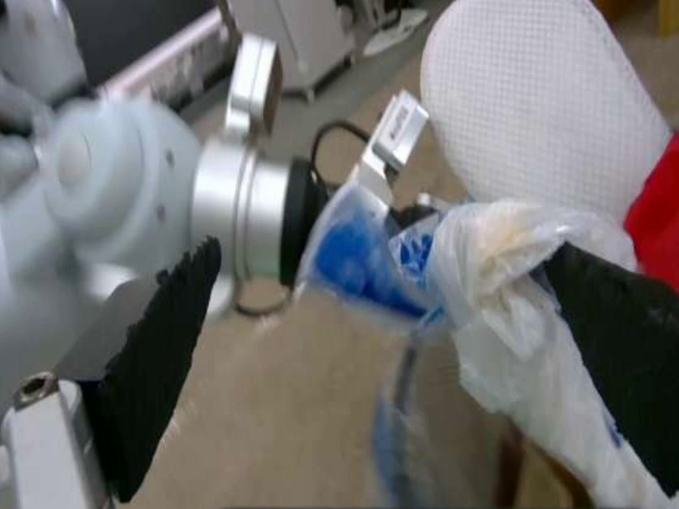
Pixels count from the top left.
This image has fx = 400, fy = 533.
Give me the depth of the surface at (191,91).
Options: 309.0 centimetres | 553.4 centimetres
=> 309.0 centimetres
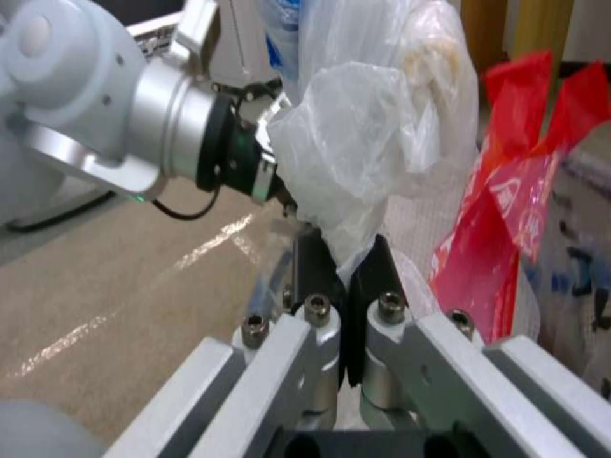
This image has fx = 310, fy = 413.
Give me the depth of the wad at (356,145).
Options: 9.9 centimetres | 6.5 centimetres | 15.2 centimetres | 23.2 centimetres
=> 9.9 centimetres
